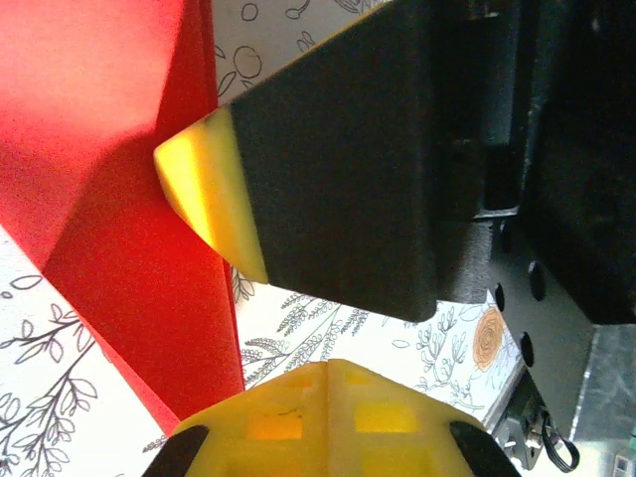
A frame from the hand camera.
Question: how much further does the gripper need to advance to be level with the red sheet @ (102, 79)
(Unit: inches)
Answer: About 1.0 inches

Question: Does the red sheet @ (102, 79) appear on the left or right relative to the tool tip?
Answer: Left

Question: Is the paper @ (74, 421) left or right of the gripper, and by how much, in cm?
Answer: Left: 6.0 centimetres

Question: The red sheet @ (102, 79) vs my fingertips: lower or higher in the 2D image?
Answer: Higher

